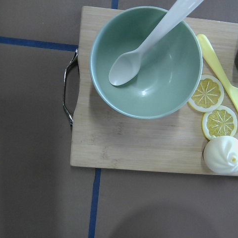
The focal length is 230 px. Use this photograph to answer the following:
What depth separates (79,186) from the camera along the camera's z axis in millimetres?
355

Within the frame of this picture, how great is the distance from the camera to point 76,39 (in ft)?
1.140

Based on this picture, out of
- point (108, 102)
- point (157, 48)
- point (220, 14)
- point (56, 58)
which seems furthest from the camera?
point (220, 14)

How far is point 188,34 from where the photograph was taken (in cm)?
29.0

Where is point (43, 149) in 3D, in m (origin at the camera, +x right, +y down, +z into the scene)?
(-0.115, 0.047, 0.348)

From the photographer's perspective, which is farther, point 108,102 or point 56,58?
point 56,58

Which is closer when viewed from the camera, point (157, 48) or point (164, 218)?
point (157, 48)

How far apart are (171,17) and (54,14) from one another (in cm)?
17.8

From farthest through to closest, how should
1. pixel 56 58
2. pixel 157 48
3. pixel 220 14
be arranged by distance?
pixel 220 14, pixel 56 58, pixel 157 48

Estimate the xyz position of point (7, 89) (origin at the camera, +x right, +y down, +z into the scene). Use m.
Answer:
(-0.167, -0.045, 0.341)

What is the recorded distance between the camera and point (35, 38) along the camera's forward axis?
342 millimetres

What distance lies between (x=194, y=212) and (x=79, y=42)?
0.323m

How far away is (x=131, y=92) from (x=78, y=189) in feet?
0.558

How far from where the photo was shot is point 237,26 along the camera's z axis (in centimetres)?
36.6

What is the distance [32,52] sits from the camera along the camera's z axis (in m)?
0.342

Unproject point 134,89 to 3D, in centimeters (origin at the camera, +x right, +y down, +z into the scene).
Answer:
(2.2, -4.3, 33.1)

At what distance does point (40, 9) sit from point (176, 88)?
0.233m

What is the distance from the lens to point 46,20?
0.343 metres

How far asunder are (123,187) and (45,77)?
0.210 metres

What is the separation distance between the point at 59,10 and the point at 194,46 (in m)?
0.205

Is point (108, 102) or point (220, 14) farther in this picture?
point (220, 14)

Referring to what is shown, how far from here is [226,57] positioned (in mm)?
365

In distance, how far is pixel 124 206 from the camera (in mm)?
362
